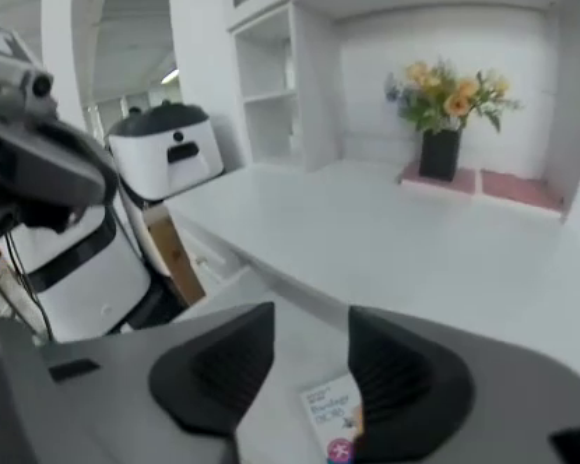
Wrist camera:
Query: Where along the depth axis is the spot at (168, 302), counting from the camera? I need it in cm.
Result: 107.8 centimeters from the camera.
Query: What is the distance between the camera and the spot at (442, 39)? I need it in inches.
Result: 14.1 inches from the camera.
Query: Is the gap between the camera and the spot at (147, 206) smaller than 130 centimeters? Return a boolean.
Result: True
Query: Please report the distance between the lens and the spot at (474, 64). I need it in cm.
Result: Roughly 34.0 centimeters from the viewpoint.
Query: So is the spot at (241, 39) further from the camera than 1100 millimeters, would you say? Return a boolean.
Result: False
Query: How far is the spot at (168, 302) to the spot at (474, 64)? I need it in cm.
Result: Just about 161.5 centimeters.
